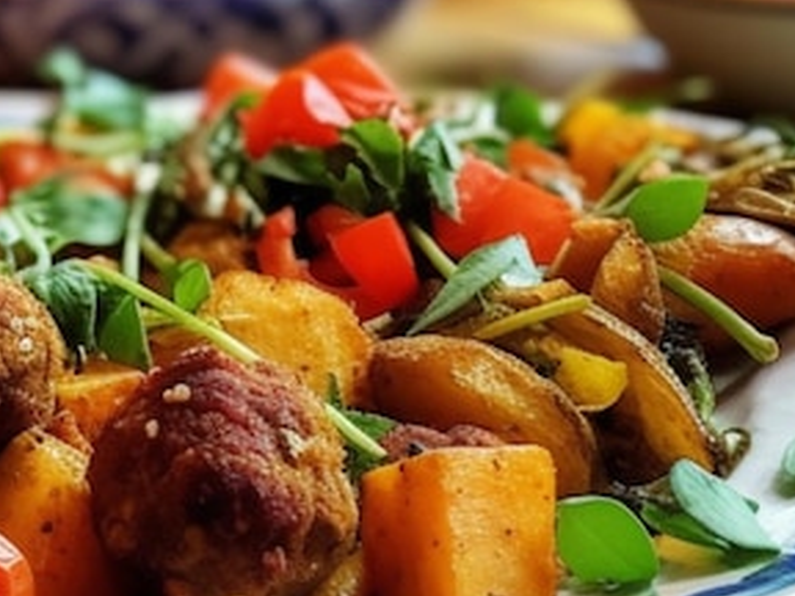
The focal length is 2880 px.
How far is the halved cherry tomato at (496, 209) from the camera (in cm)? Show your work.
Opposite edges: (455, 182), (569, 237)
Physical span ≈ 2.0 cm
Span in pixels = √((569 − 455)² + (237 − 182)²) = 127 px
Depth = focal length × physical span ÷ span in pixels = 2880 × 2.0 ÷ 127 = 45.4 cm
